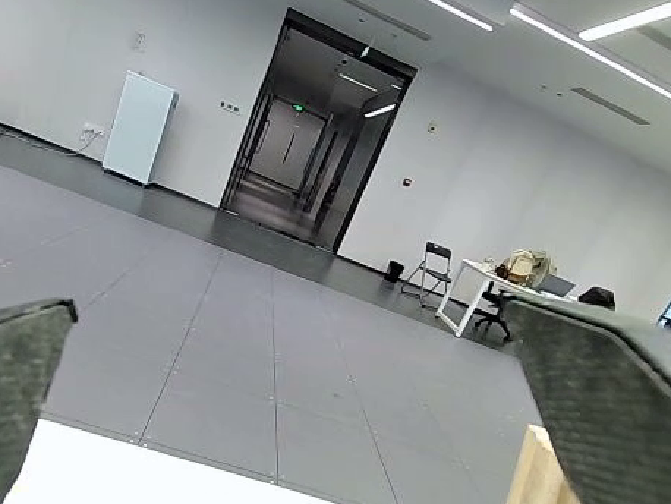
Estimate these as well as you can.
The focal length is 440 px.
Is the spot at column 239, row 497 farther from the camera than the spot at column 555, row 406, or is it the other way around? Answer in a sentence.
From the camera's viewpoint, the farther of the spot at column 239, row 497 and the spot at column 555, row 406 is the spot at column 239, row 497.

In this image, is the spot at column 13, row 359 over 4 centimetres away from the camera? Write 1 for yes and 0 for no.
1

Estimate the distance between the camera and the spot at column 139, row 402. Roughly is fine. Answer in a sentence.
The photo places the spot at column 139, row 402 at a depth of 165 centimetres.

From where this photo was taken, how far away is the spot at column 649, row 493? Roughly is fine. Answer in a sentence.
The distance from the camera to the spot at column 649, row 493 comes out to 6 centimetres.

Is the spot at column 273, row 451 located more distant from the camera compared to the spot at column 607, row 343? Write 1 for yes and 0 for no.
1

